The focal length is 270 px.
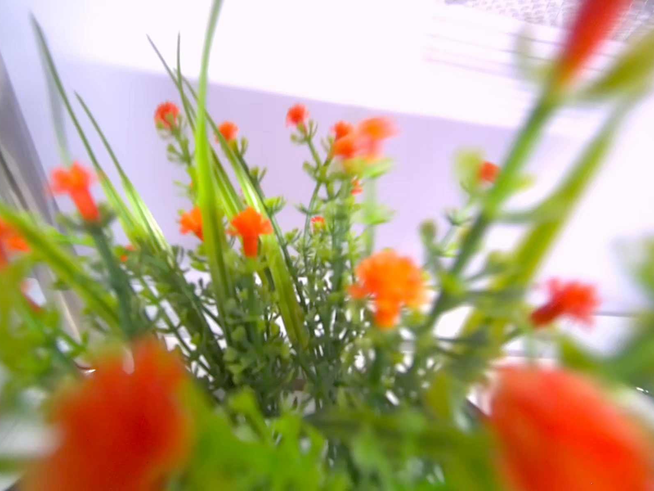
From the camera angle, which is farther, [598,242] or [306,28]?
[598,242]

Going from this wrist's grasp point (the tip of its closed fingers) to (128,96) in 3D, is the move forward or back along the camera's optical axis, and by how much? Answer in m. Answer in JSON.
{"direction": "forward", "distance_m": 0.168}

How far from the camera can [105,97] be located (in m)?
0.262

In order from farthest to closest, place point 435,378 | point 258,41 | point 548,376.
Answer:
1. point 258,41
2. point 435,378
3. point 548,376

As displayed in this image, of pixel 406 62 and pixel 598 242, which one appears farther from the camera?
pixel 598 242

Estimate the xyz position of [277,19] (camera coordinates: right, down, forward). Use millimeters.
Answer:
(-50, -207, 262)

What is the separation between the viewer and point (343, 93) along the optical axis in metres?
0.301

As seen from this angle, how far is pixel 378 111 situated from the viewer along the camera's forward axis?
1.035ft

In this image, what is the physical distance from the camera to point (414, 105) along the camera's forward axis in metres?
0.320

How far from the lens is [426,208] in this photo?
0.386 meters

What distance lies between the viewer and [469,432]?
75 millimetres

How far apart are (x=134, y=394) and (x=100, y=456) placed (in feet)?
0.041

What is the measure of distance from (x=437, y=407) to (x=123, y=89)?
0.359 meters

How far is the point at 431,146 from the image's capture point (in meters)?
0.345

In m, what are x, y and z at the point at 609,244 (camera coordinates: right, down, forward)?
(0.426, -0.001, 0.469)

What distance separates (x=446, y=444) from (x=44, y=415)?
4.03 inches

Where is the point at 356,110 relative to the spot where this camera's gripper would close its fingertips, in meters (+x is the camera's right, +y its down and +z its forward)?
(0.041, -0.191, 0.216)

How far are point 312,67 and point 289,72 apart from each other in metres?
0.025

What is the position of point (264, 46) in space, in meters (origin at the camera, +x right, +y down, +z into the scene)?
(-0.064, -0.187, 0.268)

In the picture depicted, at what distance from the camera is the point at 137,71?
256 millimetres

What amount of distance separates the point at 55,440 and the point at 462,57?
1.302ft

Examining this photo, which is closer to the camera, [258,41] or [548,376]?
[548,376]

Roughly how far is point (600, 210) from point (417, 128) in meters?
0.309

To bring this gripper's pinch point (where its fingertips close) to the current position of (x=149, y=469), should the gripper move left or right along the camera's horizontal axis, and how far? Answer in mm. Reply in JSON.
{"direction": "left", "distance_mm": 29}

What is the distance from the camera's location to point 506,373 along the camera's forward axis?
83 mm

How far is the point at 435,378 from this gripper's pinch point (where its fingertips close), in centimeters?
5.1

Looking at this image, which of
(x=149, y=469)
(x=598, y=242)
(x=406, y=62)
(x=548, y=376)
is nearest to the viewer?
(x=149, y=469)
